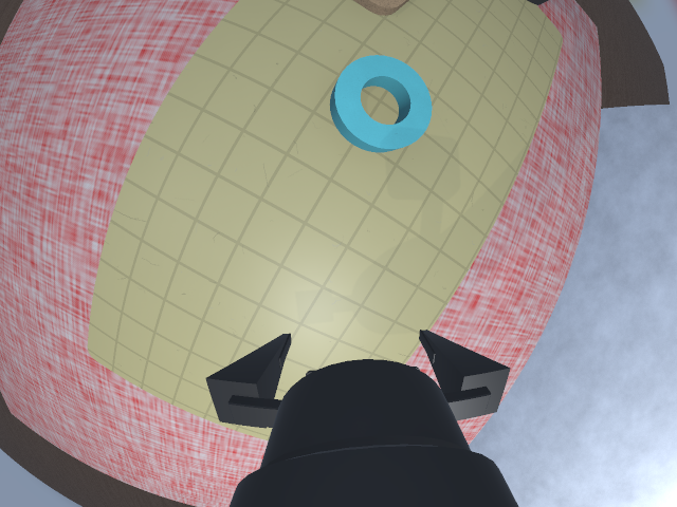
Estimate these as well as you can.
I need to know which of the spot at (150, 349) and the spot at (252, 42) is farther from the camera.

spot at (150, 349)

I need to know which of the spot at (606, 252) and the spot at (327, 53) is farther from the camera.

spot at (606, 252)

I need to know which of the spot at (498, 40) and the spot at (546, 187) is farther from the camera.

spot at (546, 187)

